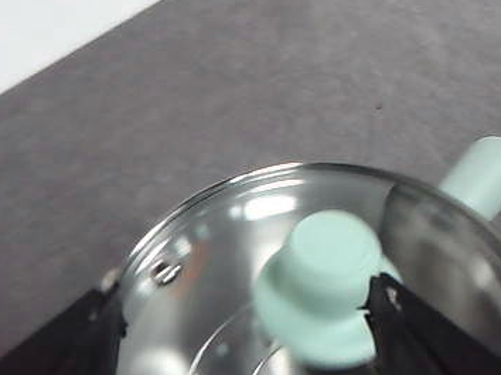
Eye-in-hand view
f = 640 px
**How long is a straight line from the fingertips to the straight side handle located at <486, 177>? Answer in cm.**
approx 22 cm

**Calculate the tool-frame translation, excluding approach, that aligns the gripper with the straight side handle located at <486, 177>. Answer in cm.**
12 cm to the right and 5 cm down

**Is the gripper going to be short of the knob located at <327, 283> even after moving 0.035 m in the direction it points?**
yes

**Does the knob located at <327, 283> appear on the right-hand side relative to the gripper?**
yes

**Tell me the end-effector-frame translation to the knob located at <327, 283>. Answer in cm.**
2 cm to the right, 4 cm down and 6 cm forward

